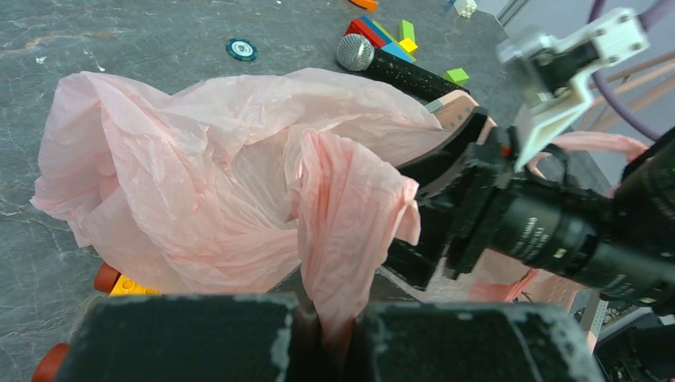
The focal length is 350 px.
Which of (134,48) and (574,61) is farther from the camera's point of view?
(134,48)

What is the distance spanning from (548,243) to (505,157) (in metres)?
0.059

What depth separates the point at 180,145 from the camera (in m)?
0.164

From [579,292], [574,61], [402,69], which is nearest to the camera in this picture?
[574,61]

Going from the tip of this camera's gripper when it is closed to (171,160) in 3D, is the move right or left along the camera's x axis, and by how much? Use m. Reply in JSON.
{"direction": "left", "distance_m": 0.078}

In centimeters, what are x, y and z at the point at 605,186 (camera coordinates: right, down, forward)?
(53.4, -1.2, 69.5)

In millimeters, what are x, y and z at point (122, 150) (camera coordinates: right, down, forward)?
(-98, -19, 153)

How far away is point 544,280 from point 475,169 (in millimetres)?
361

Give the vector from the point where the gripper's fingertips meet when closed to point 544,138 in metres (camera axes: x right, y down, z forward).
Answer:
(0.109, -0.047, 0.033)

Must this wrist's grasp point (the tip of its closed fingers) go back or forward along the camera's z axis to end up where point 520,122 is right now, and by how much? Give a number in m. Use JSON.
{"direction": "forward", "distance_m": 0.046}

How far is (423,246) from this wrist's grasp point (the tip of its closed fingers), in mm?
86

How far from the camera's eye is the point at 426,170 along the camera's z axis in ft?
0.864

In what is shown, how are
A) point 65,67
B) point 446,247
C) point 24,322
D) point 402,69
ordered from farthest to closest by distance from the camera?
point 402,69
point 65,67
point 24,322
point 446,247

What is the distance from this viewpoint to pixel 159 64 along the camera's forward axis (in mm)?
382

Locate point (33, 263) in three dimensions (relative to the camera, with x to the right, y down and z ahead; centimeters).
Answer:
(-22.7, 5.2, 25.1)

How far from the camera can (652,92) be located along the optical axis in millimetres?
563

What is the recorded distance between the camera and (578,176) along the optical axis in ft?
2.193

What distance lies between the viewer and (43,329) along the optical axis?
0.773 ft

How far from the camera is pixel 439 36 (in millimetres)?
705

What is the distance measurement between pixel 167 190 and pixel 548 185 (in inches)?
8.38

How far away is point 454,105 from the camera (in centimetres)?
46.8

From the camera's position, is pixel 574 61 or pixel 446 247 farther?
pixel 446 247

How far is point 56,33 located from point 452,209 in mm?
420

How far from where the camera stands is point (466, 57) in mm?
709

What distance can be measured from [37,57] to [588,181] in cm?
85.7

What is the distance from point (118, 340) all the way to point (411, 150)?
0.288m
